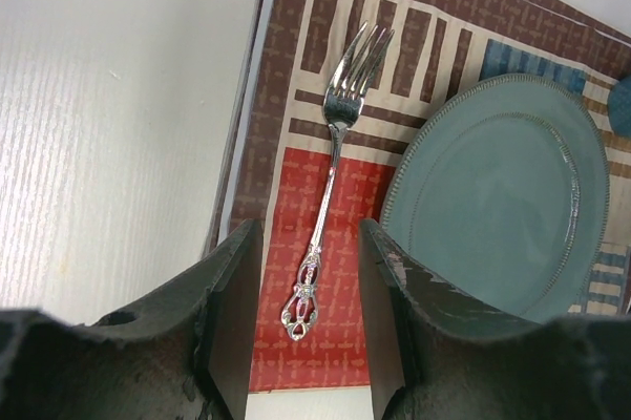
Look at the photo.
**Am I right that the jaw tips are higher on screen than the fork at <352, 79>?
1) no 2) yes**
1)

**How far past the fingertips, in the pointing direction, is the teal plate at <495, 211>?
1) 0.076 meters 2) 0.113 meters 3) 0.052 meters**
2)

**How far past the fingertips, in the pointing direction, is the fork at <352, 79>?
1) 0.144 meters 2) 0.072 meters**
1)

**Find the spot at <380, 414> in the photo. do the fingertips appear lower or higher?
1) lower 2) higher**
2)

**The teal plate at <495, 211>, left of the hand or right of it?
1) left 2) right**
2)

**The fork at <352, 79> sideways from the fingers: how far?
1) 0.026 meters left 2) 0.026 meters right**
2)

